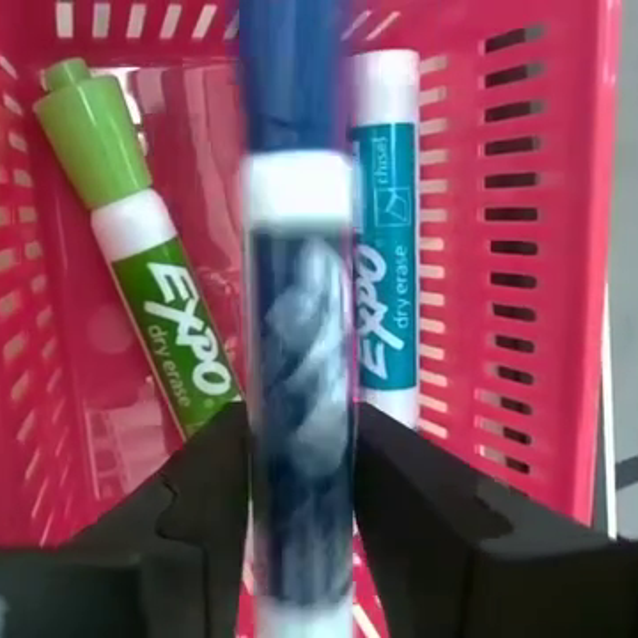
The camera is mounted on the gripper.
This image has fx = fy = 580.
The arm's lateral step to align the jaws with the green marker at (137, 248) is 3.2 centimetres left.
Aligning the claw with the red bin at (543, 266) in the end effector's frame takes 5.2 centimetres right and 2.5 centimetres up.
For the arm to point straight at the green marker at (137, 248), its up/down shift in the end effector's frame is 2.8 centimetres up.
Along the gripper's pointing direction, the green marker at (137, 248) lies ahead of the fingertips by 2.3 centimetres.
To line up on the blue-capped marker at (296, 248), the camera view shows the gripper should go up.
